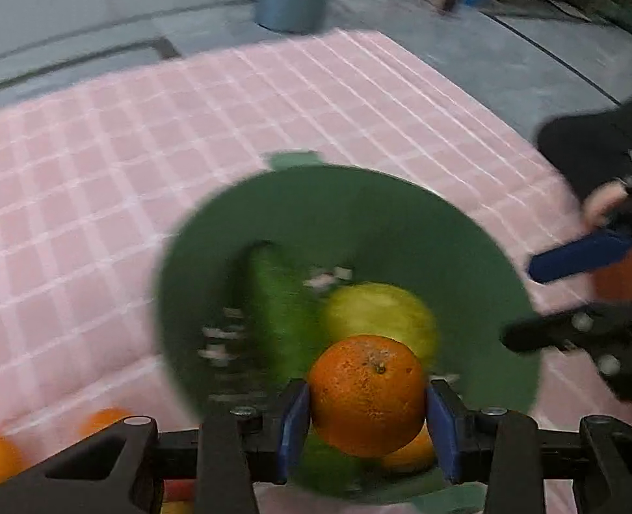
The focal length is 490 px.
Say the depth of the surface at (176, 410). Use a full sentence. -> Seen from the camera, the surface at (176, 410) lies at a depth of 25.5 cm.
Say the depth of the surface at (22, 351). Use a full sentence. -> Seen from the camera, the surface at (22, 351) lies at a depth of 25.9 cm.
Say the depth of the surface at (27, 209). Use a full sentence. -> Seen from the camera, the surface at (27, 209) lies at a depth of 33.3 cm.
